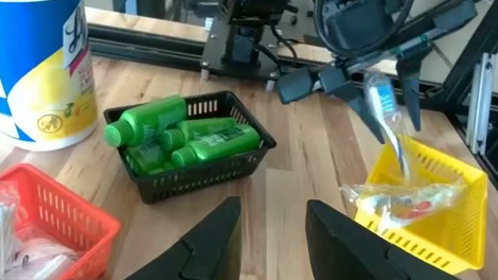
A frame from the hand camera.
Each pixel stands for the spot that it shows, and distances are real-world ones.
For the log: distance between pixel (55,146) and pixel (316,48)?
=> 0.505 m
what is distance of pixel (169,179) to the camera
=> 0.323 m
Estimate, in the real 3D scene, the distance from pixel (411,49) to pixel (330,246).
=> 0.287 m
